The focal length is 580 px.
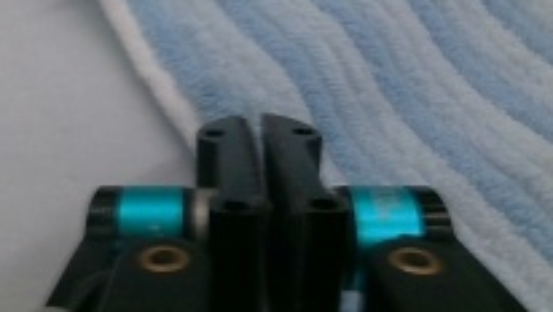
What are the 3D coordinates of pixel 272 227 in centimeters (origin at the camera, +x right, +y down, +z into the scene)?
(-0.1, 1.0, 8.3)

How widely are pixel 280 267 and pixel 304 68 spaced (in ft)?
0.17

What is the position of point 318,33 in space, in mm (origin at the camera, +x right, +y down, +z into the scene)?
(9, -28, 135)

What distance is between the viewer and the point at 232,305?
3.02 inches

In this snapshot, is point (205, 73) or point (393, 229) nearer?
point (393, 229)

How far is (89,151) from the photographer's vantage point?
0.12 meters

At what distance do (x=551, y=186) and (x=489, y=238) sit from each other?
0.03 m

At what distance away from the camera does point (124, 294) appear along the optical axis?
0.206 feet

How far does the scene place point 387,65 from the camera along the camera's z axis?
134mm

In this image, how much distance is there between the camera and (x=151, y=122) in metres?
0.12

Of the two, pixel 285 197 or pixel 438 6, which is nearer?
pixel 285 197

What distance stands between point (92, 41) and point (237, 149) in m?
0.06

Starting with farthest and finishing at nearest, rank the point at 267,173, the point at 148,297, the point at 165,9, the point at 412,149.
the point at 165,9 → the point at 412,149 → the point at 267,173 → the point at 148,297

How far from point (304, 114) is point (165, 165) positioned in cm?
2.8

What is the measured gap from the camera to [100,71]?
0.12 m

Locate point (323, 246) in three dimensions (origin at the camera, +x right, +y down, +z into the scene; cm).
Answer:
(0.6, 1.2, 7.7)

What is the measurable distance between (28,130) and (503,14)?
11.4cm

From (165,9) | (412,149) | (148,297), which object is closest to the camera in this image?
(148,297)

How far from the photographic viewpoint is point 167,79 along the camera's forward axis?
12.5 cm

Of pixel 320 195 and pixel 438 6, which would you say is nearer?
pixel 320 195

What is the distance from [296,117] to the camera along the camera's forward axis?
0.11 meters

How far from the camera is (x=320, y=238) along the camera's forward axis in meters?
0.08
